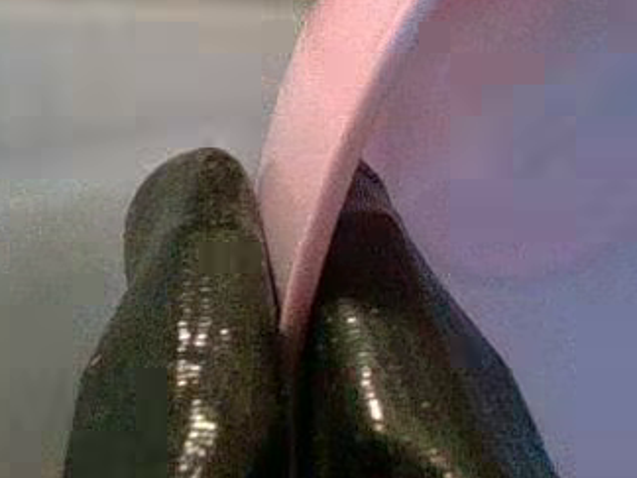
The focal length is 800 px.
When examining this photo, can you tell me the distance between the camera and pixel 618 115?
0.445 ft

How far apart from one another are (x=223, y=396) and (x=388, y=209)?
0.087 feet

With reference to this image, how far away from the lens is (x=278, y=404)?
0.209ft

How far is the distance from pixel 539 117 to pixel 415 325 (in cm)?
7.4

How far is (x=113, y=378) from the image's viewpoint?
0.06 meters

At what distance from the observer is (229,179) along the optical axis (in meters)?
0.08

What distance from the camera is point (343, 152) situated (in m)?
0.07

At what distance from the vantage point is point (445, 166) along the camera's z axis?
127 mm

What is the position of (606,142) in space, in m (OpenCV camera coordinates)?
(0.047, -0.016, 0.137)

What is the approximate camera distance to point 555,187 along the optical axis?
13.8 centimetres

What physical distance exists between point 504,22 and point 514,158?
23 mm

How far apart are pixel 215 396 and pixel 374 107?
0.086ft

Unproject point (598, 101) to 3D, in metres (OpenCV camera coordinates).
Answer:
(0.044, -0.022, 0.133)

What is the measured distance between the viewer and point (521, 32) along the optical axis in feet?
0.40

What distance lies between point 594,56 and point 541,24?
0.01 m

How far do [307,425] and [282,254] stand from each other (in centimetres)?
1.5

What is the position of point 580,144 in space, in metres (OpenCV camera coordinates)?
(0.042, -0.016, 0.135)

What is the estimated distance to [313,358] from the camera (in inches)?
2.68
